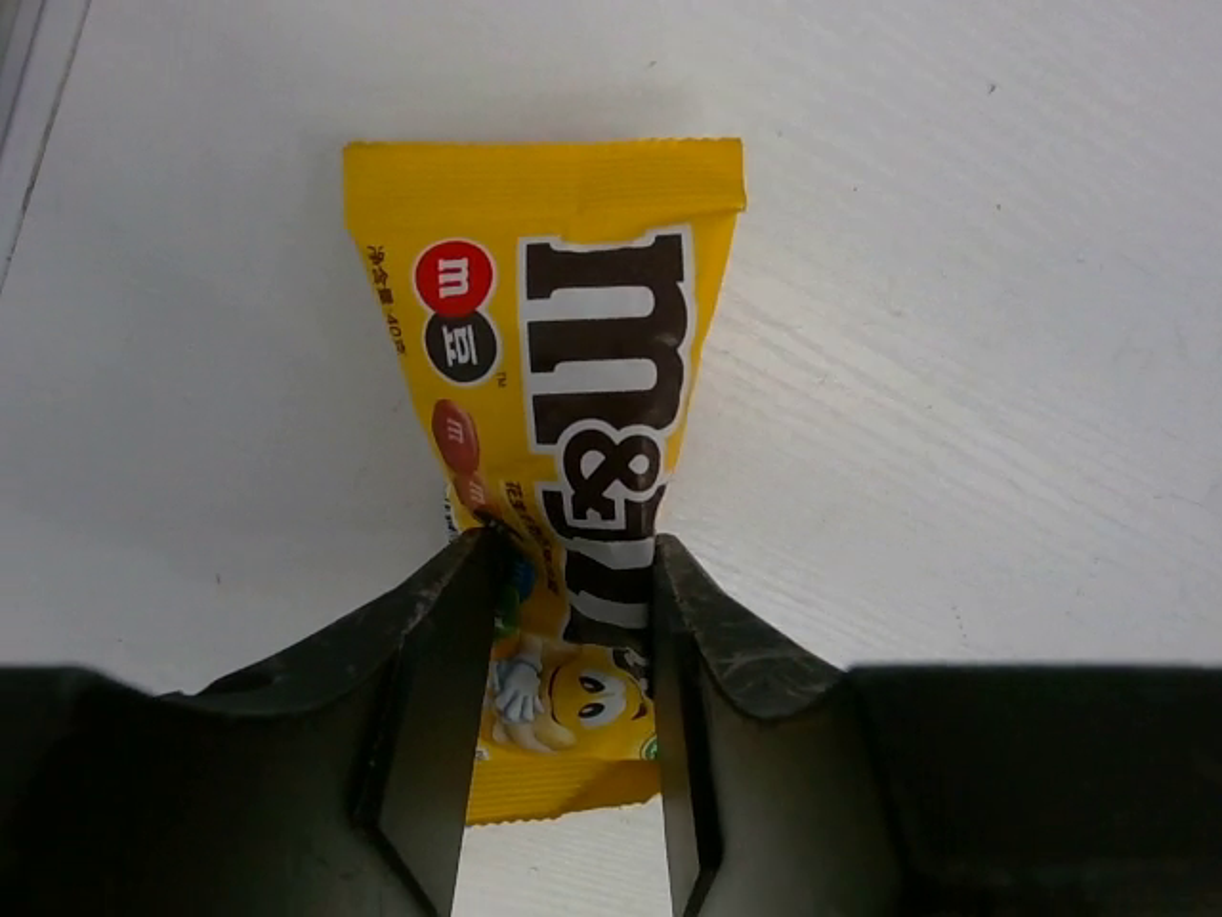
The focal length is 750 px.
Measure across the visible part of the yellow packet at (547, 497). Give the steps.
Physical size ≈ 12.3 cm
Endpoints: (543, 145), (552, 814)
Size in pixels = √((552 - 543)² + (814 - 145)²) = 669 px
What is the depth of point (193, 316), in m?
0.135
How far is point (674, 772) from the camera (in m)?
0.100
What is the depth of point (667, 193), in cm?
11.3
